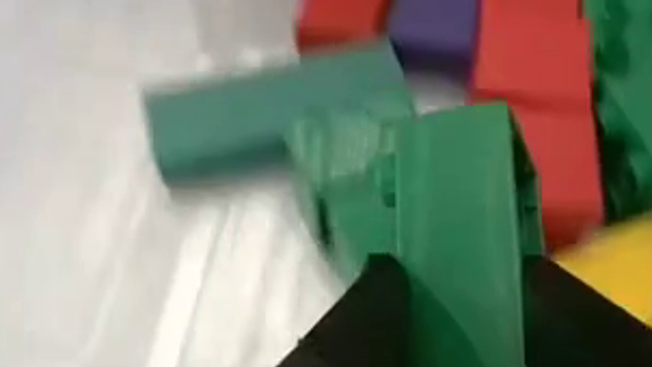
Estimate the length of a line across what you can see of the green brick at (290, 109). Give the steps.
True span ≈ 7.0 cm
Edges: (152, 141), (405, 84)
Span in the image = sqrt((405 - 152)^2 + (141 - 84)^2) = 259 px
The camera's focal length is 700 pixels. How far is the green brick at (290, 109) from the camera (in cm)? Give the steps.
Distance from the camera = focal length * true span / span in the image = 700 * 7.0 / 259 = 18.9 cm
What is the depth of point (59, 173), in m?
0.195
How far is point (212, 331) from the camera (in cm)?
17.6
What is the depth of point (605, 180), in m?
0.184
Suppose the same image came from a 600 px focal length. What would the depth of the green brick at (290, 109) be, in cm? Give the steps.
Distance from the camera = focal length * true span / span in the image = 600 * 7.0 / 259 = 16.2 cm
